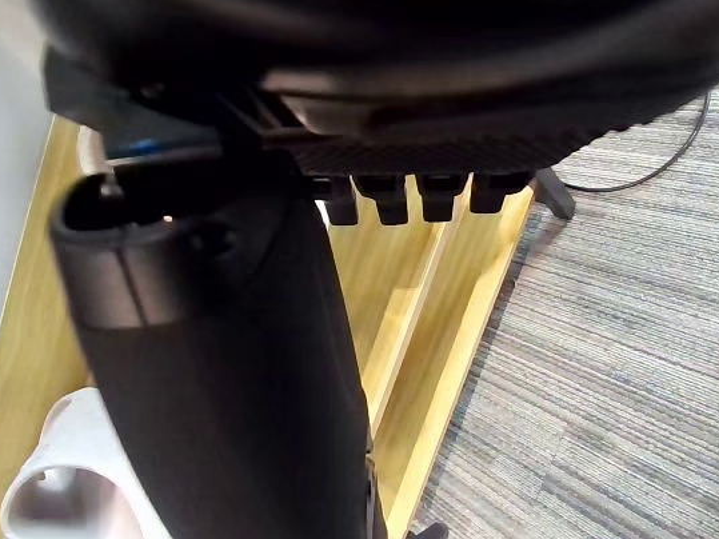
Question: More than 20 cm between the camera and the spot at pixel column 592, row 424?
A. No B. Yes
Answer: B

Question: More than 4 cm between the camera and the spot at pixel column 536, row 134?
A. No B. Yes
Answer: B

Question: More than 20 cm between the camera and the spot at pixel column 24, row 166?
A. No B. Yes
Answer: B

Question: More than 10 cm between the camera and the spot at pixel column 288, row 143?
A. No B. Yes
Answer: A

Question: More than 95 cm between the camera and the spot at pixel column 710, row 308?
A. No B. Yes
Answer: A

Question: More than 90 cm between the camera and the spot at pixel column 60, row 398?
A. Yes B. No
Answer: B

